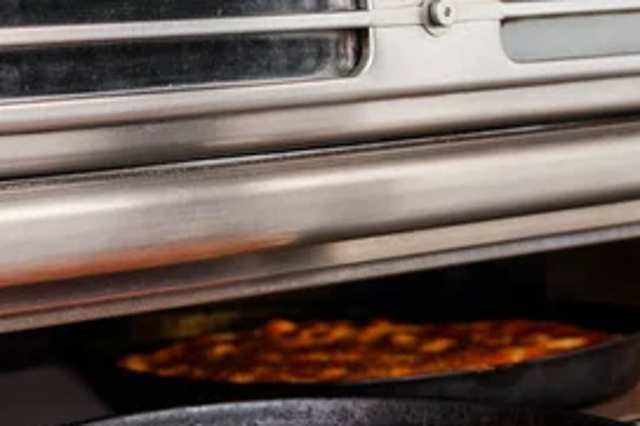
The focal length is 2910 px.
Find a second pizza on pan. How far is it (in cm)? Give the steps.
Position in the image: (356, 351)
Endpoints: (121, 361), (610, 337)
Size in the image = √((610 − 121)² + (361 − 337)²) = 490 px
True size ≈ 35.3 cm
Depth = focal length × true size ÷ size in the image = 2910 × 35.3 ÷ 490 = 209.6 cm
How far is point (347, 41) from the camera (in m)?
1.65
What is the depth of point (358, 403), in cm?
179.3
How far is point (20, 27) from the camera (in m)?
1.51
